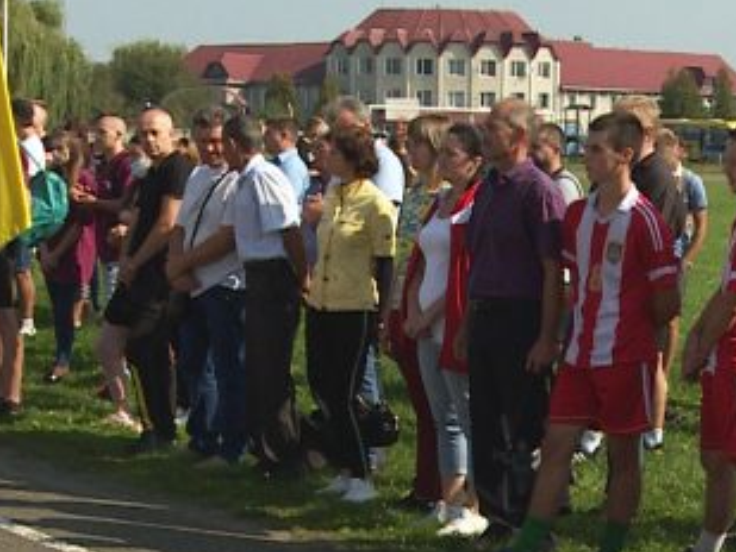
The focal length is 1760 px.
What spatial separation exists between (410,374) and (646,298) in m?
1.97

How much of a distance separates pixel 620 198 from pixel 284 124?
374 cm

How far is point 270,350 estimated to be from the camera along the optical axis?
9505mm

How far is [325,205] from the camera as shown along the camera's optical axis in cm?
936

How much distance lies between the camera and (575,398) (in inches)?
289

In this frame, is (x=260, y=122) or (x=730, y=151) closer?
(x=730, y=151)

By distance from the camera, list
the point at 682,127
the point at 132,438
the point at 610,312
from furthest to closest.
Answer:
the point at 682,127 → the point at 132,438 → the point at 610,312

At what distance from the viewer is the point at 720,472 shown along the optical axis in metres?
7.50

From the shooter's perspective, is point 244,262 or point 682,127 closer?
point 244,262

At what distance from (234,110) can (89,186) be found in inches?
216

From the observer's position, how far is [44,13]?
61906 mm

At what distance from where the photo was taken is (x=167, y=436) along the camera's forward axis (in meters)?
10.5

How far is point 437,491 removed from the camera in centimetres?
884

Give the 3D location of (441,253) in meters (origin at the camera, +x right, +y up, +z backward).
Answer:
(0.36, 0.11, -8.55)

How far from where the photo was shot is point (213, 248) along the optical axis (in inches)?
386

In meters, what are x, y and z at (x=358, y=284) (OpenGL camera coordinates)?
(-0.05, -0.04, -9.14)

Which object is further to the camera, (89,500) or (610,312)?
(89,500)

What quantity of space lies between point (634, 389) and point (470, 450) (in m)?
1.31

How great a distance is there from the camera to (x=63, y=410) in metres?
11.8

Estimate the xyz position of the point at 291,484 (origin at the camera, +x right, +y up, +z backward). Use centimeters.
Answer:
(-41, -111, -940)

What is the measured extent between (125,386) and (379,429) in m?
3.11

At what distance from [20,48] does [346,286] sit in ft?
167

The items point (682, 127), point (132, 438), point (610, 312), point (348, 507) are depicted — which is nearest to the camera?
point (610, 312)
